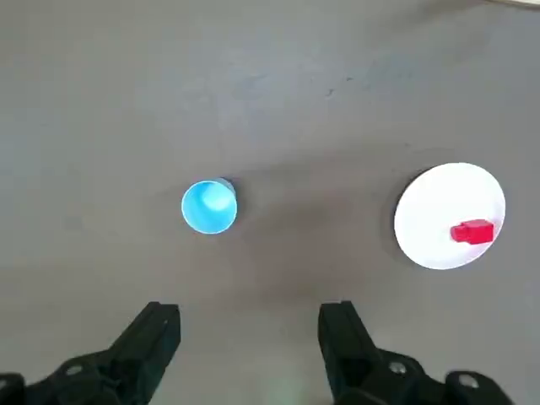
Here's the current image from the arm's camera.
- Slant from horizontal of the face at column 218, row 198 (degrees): 2°
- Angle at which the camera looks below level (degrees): 75°
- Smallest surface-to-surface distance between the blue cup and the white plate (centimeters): 25.7 centimetres
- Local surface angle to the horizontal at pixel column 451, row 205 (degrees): 0°
